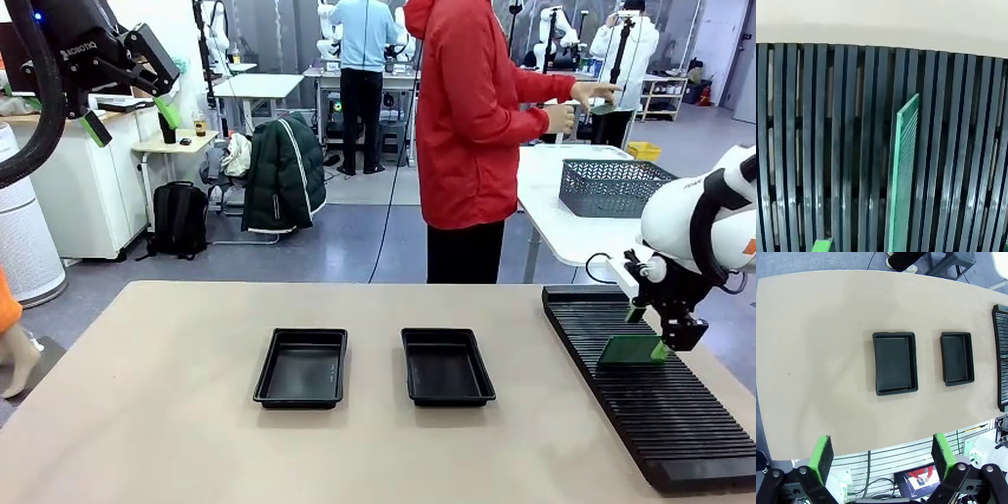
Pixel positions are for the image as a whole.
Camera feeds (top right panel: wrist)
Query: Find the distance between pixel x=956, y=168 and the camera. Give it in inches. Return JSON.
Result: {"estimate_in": 7.6}
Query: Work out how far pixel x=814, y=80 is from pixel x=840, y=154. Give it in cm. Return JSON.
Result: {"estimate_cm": 4.3}
